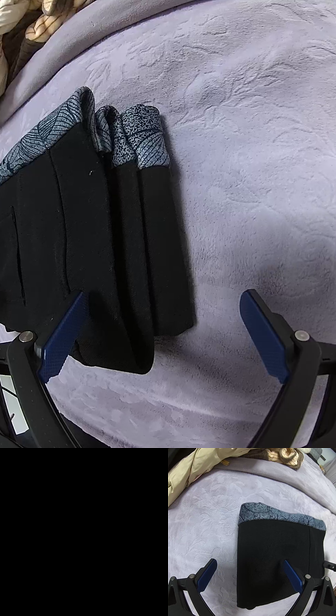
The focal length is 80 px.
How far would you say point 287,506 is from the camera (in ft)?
0.790

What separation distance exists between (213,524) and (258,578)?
0.159 m

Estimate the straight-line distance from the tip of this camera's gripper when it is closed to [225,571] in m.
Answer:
0.090

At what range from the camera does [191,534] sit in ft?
0.547

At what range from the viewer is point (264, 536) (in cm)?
13.6

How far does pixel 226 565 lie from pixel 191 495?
24.2 centimetres

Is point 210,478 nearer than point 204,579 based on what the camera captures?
No

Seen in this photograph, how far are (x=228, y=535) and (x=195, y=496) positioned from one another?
0.168 meters

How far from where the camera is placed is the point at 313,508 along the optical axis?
0.882 feet

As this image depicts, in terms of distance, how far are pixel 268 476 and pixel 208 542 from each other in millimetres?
302

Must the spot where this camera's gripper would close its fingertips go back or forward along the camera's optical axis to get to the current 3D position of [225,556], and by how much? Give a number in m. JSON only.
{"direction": "forward", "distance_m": 0.046}

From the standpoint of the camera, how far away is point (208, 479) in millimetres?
199

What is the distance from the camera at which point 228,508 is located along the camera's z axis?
197 mm

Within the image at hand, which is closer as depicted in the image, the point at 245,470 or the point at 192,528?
the point at 192,528

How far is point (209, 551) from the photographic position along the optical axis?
0.169 m

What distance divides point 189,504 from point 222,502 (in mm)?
115

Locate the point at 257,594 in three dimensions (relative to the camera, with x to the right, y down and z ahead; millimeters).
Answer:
(11, 114, 113)

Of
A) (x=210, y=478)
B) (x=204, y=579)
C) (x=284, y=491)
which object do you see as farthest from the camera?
(x=284, y=491)

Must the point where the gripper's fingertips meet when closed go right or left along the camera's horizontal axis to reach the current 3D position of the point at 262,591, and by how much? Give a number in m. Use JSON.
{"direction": "right", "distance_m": 0.025}

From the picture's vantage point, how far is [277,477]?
244 mm

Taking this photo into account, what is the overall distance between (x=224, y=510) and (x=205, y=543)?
9.8 cm

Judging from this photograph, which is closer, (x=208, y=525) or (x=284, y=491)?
(x=208, y=525)

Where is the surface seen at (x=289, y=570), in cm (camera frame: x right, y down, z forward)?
(5.2, 5.2, 8.9)

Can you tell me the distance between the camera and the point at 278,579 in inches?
4.74

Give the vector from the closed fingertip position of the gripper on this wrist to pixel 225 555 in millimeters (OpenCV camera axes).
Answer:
(-58, 17, 46)

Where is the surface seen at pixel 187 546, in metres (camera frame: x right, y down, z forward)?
(-0.172, 0.038, 0.159)

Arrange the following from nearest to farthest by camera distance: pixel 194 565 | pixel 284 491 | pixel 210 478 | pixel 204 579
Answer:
pixel 204 579 → pixel 194 565 → pixel 210 478 → pixel 284 491
